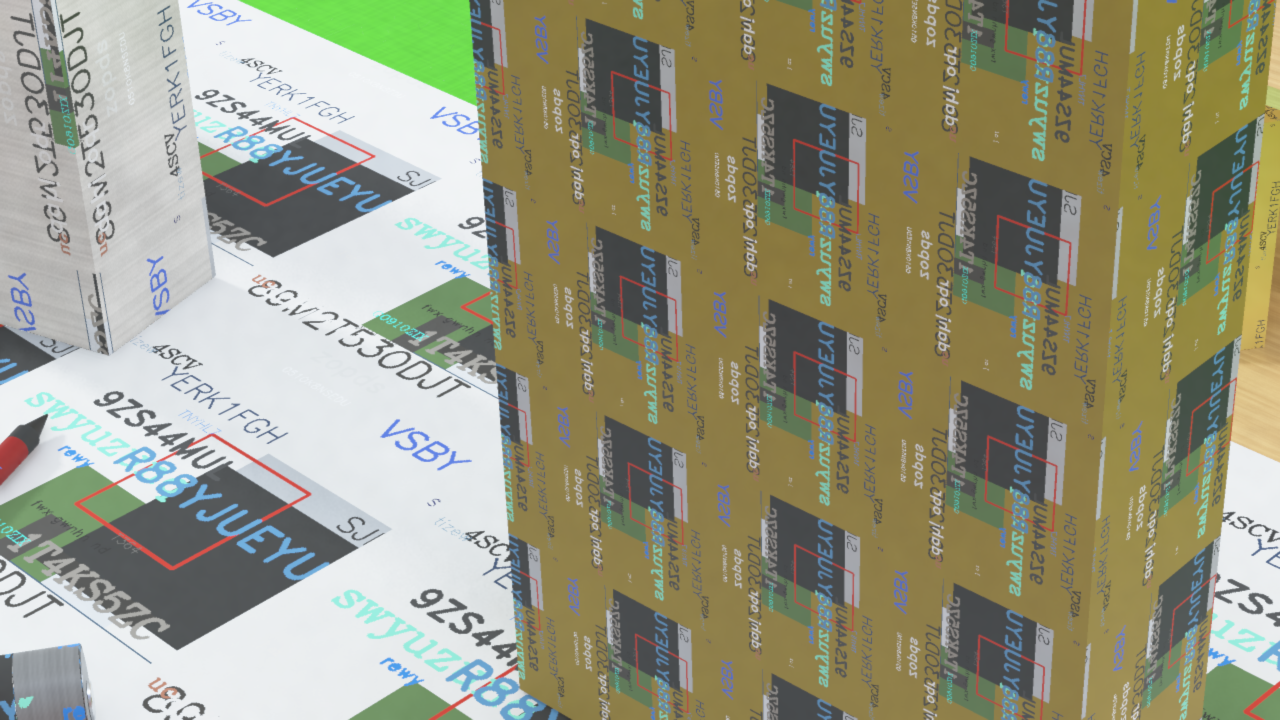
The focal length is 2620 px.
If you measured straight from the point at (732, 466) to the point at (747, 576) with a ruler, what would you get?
1.3 inches
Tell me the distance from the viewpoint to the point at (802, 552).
25.6 inches
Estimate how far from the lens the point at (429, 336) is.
37.0 inches
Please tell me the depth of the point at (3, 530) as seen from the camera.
33.3 inches
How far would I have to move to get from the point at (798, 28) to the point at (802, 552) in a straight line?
5.6 inches
